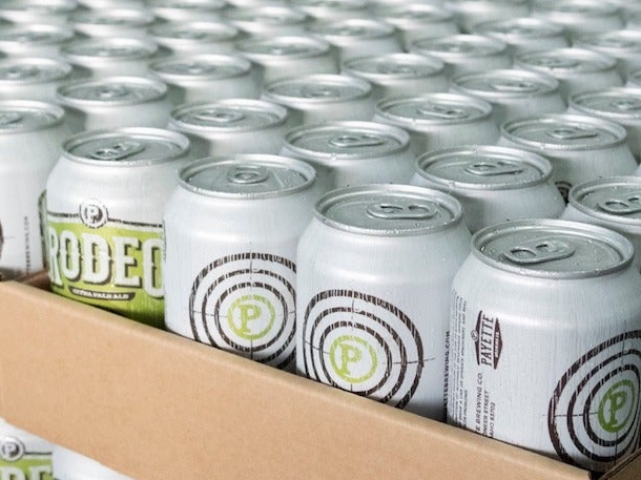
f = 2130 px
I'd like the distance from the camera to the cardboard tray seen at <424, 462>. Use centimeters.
It's about 76.2 cm away.
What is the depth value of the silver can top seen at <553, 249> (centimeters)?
Around 79.1 cm.
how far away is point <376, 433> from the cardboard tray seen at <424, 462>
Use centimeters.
Approximately 2.2 cm.
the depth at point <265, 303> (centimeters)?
Its depth is about 83.3 cm.
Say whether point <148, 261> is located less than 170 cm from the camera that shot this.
Yes.
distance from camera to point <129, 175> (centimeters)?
I'd say 87.5 cm.
